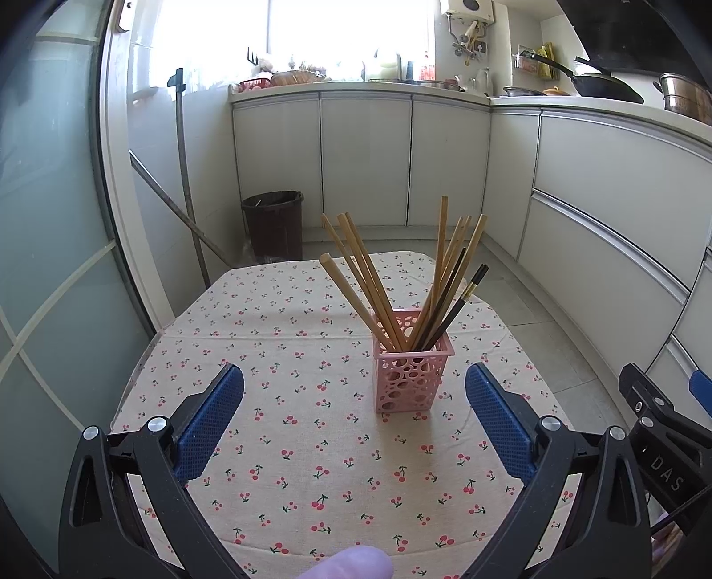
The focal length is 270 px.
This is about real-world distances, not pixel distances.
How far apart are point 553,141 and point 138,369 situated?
1.260 m

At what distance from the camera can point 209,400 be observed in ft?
0.251

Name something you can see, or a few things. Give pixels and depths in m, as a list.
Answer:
- cherry-print tablecloth [285,401]: 0.313 m
- pole [185,178]: 0.562 m
- pink perforated holder [413,377]: 0.263 m
- dark bin [274,223]: 0.982 m

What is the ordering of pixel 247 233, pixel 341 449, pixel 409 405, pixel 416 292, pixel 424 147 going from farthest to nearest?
pixel 247 233 > pixel 424 147 > pixel 416 292 > pixel 409 405 > pixel 341 449

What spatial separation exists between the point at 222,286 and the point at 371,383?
0.391 metres

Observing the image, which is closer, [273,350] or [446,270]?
[446,270]

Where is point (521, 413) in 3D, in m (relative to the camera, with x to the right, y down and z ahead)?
(0.051, 0.038, 0.068)

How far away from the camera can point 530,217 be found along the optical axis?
0.884m

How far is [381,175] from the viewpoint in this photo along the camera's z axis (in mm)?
1175

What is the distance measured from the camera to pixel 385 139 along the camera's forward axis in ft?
3.546

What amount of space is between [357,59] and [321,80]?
503 mm

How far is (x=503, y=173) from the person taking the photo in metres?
1.028

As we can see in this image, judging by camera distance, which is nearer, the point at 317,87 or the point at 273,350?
the point at 273,350

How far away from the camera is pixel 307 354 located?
38.4 cm

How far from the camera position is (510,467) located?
60mm

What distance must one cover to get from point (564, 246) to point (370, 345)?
0.774 meters

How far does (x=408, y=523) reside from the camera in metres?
0.185

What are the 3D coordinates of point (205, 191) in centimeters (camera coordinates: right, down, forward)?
(-54.1, -35.9, 83.8)
